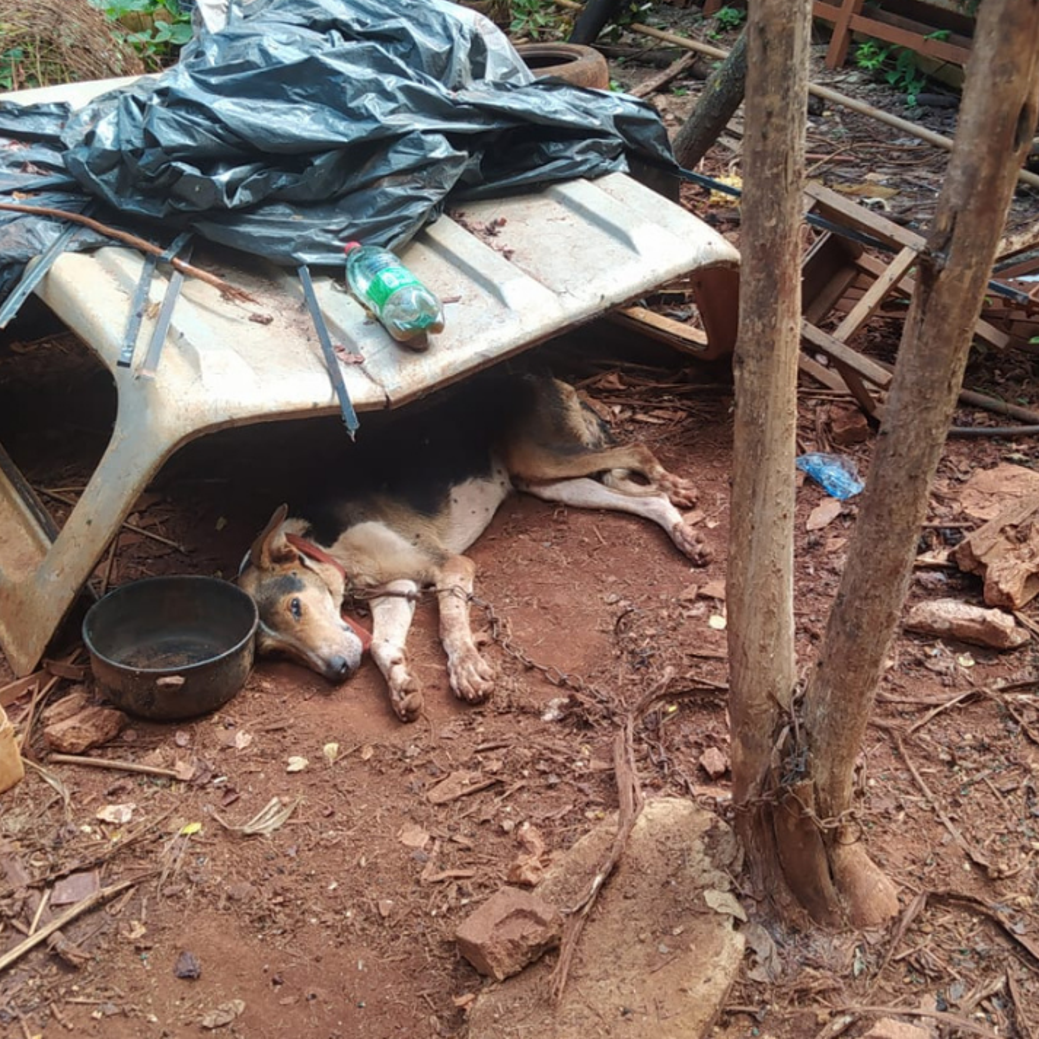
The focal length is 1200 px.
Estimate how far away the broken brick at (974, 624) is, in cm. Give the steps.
Edge pixels: (907, 611), (1030, 638)
Real size ~ 39.2 cm
Apparent size = sqrt((1030 - 907)**2 + (638 - 611)**2) = 126 px
Depth = focal length * real size / apparent size = 1200 * 39.2 / 126 = 373.3 cm
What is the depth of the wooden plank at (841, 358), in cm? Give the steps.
Edge pixels: (801, 330), (889, 383)
Real size ~ 39.3 cm
Apparent size = sqrt((889 - 801)**2 + (383 - 330)**2) = 103 px
Depth = focal length * real size / apparent size = 1200 * 39.3 / 103 = 457.9 cm
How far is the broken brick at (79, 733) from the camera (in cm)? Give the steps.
Edge pixels: (48, 748), (123, 713)
Real size ~ 24.6 cm
Apparent size = sqrt((123 - 48)**2 + (748 - 713)**2) = 83 px
Depth = focal length * real size / apparent size = 1200 * 24.6 / 83 = 355.7 cm
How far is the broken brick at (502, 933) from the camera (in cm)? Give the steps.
Edge pixels: (473, 967), (550, 904)
Real size ~ 22.8 cm
Apparent size = sqrt((550 - 473)**2 + (967 - 904)**2) = 99 px
Depth = focal length * real size / apparent size = 1200 * 22.8 / 99 = 276.4 cm
